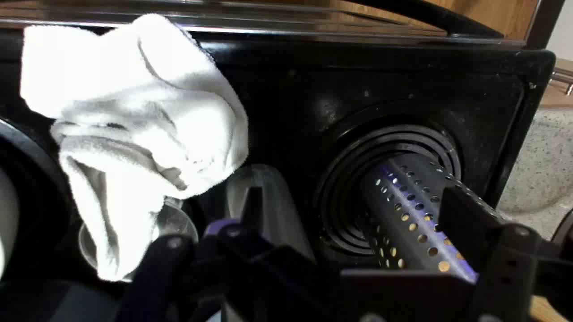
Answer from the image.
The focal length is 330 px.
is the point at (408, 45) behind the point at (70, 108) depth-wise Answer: Yes
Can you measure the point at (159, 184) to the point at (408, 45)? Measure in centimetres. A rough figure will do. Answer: About 27 cm
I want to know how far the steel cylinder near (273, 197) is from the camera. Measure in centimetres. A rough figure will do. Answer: About 31 cm
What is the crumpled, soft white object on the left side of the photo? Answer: A white cloth or towel
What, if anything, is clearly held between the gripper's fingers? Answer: Nothing is clearly held between the gripper's fingers.
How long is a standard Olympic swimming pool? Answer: 50 metres
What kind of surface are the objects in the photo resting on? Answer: A black stovetop
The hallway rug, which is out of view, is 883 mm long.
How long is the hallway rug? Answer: 883 mm
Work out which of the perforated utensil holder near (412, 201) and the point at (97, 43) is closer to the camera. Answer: The point at (97, 43)
